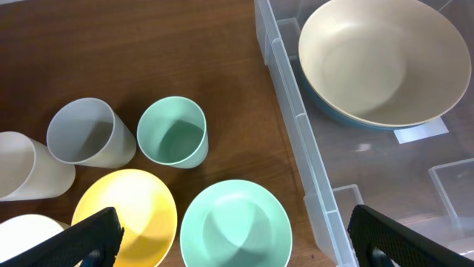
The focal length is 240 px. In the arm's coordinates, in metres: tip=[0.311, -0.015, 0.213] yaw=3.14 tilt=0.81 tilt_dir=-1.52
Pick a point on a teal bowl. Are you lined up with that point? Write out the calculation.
Teal bowl: pixel (235, 227)
Going straight down, the gripper lands at: (245, 221)
Gap right in the picture ≈ -0.012 m
Gap up in the picture ≈ -0.006 m
Picture right, in the arm's axes = (cos(yaw), sin(yaw)) = (cos(3.14), sin(3.14)) = (-1.000, 0.002)
Picture up, in the arm's axes = (-sin(yaw), cos(yaw)) = (-0.002, -1.000)
Move = gap right × picture right + gap up × picture up = -0.012 × (-1.000, 0.002) + (-0.006) × (-0.002, -1.000) = (0.012, 0.006) m
Goal = tip + move = (0.311, -0.015) + (0.012, 0.006) = (0.323, -0.009) m
Distance to move = √(0.012² + 0.006²) = 0.013 m
Lined up (within 0.02 m)? 0.013 < 0.02, so yes
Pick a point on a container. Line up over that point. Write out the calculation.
Container: pixel (387, 165)
Going straight down, the gripper lands at: (245, 221)
Gap right in the picture ≈ 0.191 m
Gap up in the picture ≈ 0.072 m
Picture right, in the arm's axes = (cos(yaw), sin(yaw)) = (cos(3.14), sin(3.14)) = (-1.000, 0.002)
Picture up, in the arm's axes = (-sin(yaw), cos(yaw)) = (-0.002, -1.000)
Move = gap right × picture right + gap up × picture up = 0.191 × (-1.000, 0.002) + 0.072 × (-0.002, -1.000) = (-0.191, -0.072) m
Goal = tip + move = (0.311, -0.015) + (-0.191, -0.072) = (0.120, -0.087) m
Distance to move = √((-0.191)² + (-0.072)²) = 0.204 m
Lined up to begin with (within 0.02 m)? 0.204 ≥ 0.02, so no
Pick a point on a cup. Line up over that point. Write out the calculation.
Cup: pixel (172, 132)
Going straight down, the gripper lands at: (245, 221)
Gap right in the picture ≈ -0.100 m
Gap up in the picture ≈ 0.115 m
Picture right, in the arm's axes = (cos(yaw), sin(yaw)) = (cos(3.14), sin(3.14)) = (-1.000, 0.002)
Picture up, in the arm's axes = (-sin(yaw), cos(yaw)) = (-0.002, -1.000)
Move = gap right × picture right + gap up × picture up = -0.100 × (-1.000, 0.002) + 0.115 × (-0.002, -1.000) = (0.100, -0.115) m
Goal = tip + move = (0.311, -0.015) + (0.100, -0.115) = (0.411, -0.130) m
Distance to move = √(0.100² + (-0.115)²) = 0.152 m
Lined up to begin with (within 0.02 m)? 0.152 ≥ 0.02, so no
